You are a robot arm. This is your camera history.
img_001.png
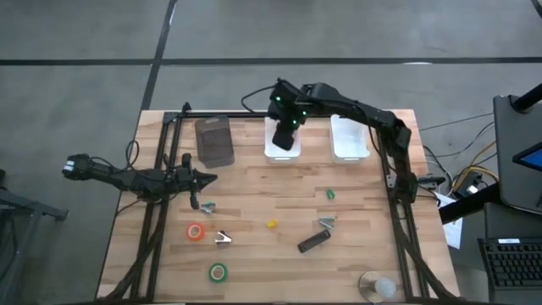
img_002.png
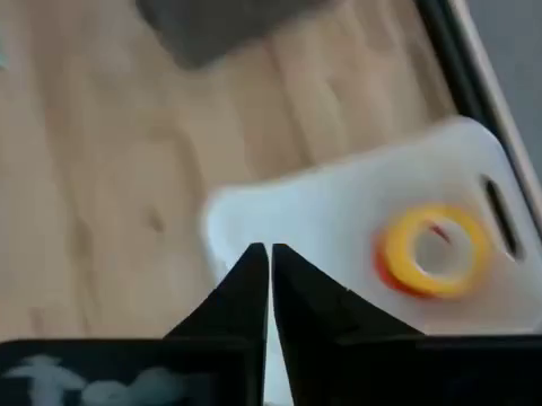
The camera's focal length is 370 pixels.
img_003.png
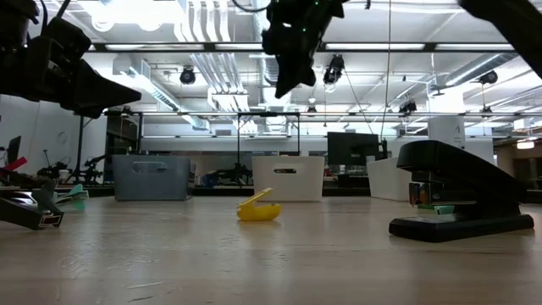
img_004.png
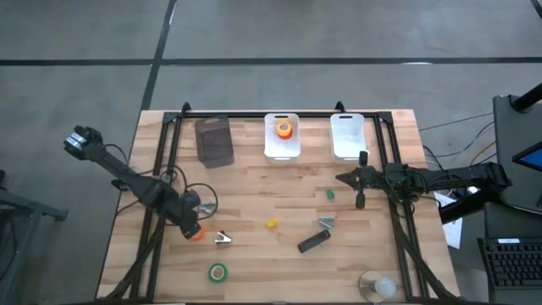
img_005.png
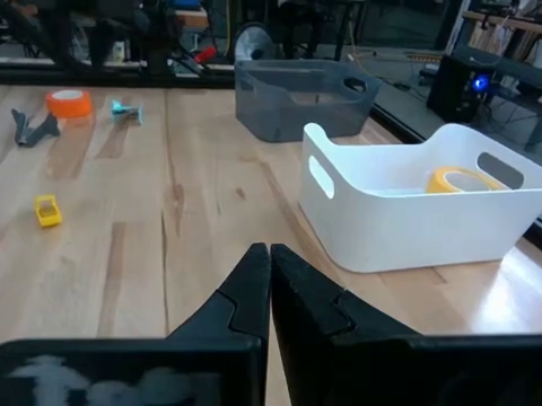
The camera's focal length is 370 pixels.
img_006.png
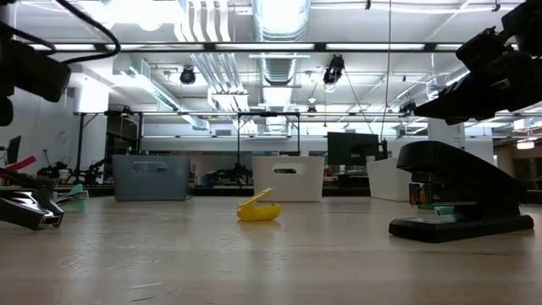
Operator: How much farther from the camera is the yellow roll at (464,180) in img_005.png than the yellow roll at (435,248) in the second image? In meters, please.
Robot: 0.104
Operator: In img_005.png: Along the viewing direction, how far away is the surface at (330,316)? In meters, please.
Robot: 0.066
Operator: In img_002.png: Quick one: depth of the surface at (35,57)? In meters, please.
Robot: 0.326
